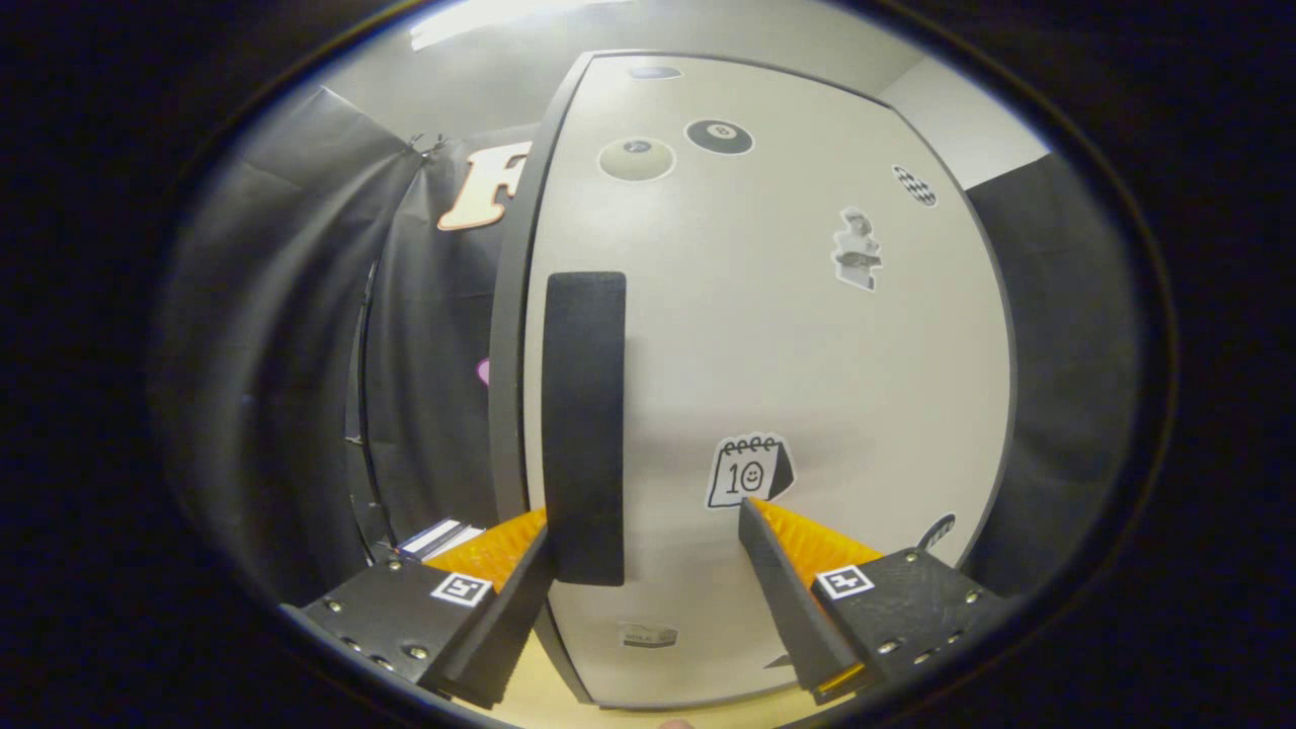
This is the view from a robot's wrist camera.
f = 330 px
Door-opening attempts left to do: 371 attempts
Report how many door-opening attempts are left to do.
371 attempts
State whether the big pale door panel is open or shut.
The pale door panel is shut.
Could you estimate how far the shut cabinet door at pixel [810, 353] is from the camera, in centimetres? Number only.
16
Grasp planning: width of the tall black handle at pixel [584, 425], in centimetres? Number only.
3
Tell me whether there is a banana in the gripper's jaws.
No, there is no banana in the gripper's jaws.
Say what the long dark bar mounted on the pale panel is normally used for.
Pulling the door open
